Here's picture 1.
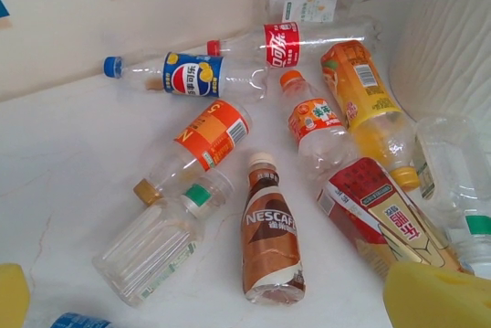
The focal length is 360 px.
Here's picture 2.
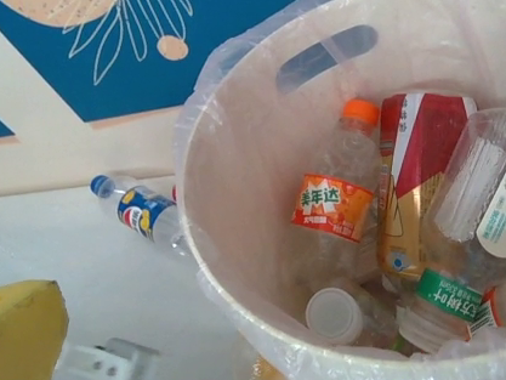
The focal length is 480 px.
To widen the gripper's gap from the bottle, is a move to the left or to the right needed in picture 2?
left
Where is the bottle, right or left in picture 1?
left
